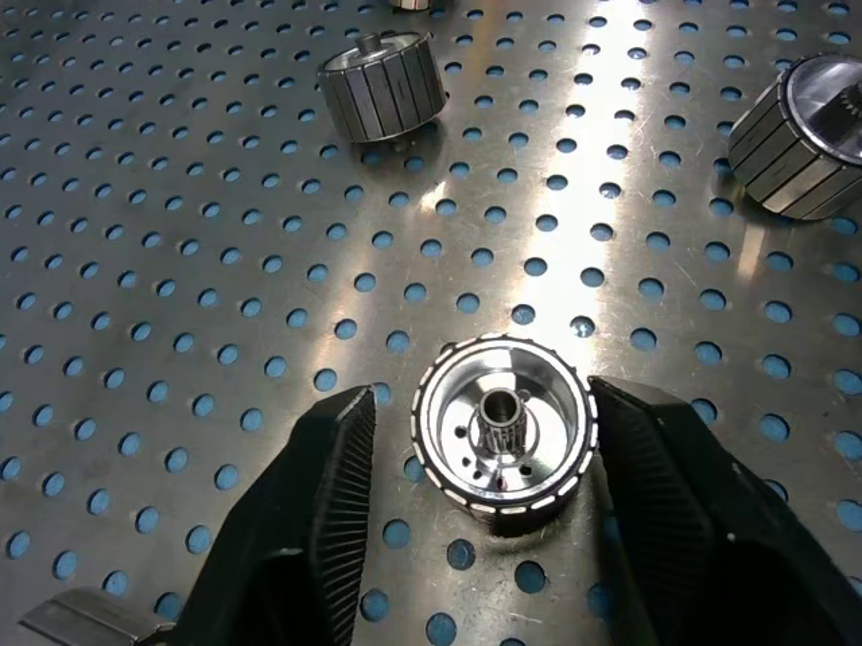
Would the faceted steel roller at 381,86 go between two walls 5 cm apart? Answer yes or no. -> Yes.
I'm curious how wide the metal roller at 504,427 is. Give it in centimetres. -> ~4 cm.
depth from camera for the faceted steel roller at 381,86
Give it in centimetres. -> ~15 cm.
